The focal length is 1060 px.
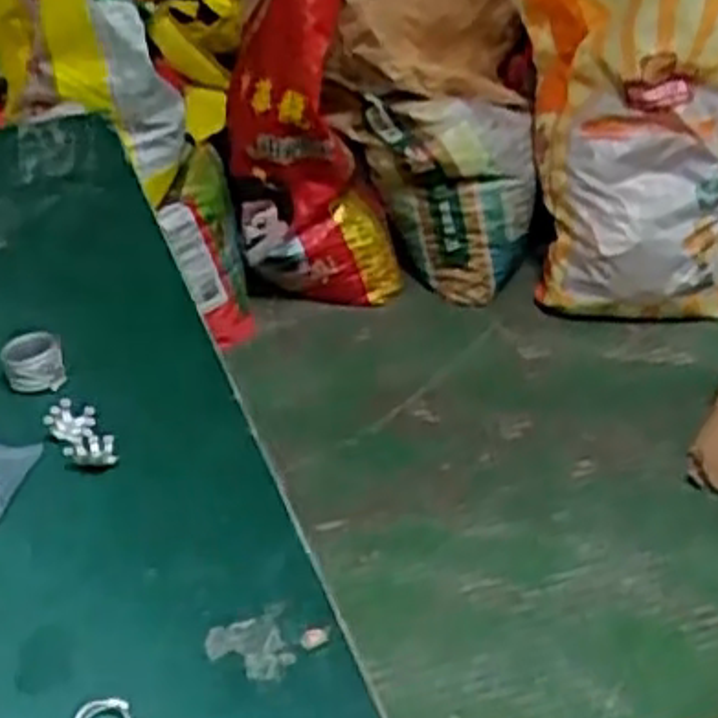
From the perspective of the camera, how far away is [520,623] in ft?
4.349

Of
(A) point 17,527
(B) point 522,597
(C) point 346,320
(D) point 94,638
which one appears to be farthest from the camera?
(C) point 346,320

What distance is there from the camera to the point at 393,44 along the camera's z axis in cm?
175.9

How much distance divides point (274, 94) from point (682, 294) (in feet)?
2.466

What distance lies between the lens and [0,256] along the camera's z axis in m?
0.613

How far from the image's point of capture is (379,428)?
164.5 centimetres

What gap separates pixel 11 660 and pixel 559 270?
1474 mm

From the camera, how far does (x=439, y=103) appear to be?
180.7 cm

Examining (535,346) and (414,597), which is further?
(535,346)

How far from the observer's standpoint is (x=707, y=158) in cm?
172.2

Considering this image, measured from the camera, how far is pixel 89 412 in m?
0.496

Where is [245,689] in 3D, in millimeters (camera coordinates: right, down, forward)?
(-42, 123, 391)

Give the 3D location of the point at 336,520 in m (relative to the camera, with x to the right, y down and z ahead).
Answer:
(-0.031, 0.226, 1.478)

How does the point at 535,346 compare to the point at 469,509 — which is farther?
the point at 535,346

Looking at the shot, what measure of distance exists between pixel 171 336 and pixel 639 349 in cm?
136.7

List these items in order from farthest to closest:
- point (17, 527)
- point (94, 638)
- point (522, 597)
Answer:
point (522, 597)
point (17, 527)
point (94, 638)

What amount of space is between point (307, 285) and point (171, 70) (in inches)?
16.71

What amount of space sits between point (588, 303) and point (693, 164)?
279mm

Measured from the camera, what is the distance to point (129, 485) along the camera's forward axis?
46.9 centimetres

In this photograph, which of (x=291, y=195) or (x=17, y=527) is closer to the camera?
(x=17, y=527)

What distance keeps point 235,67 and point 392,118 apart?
0.992ft

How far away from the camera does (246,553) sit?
44.0 centimetres

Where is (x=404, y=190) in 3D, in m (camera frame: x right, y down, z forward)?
(0.078, -0.287, 1.817)
